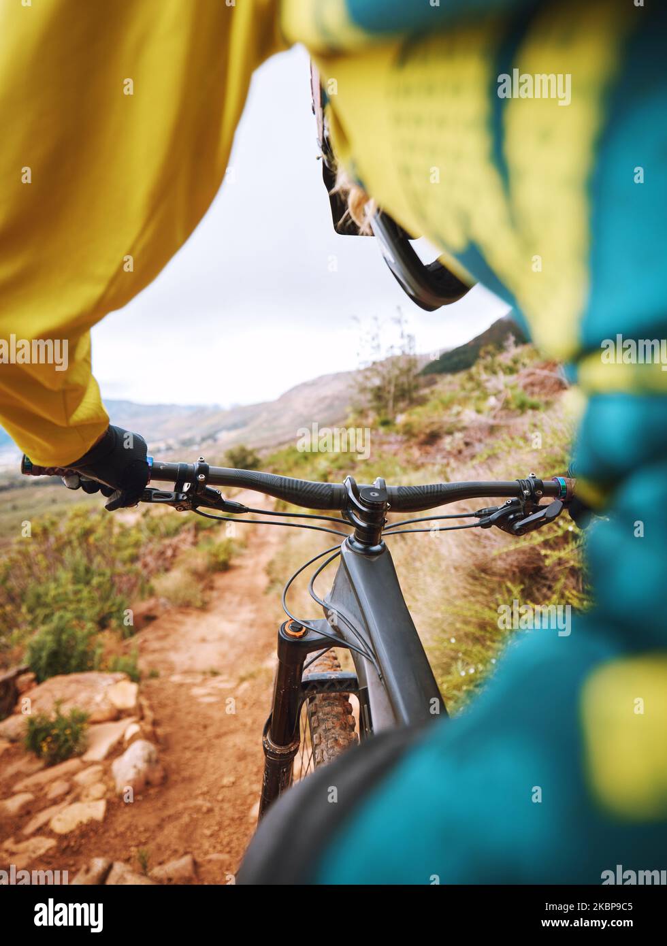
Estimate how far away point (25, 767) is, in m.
3.348
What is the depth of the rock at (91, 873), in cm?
252.5
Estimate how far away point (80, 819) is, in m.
2.973
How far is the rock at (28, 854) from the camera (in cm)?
275.6
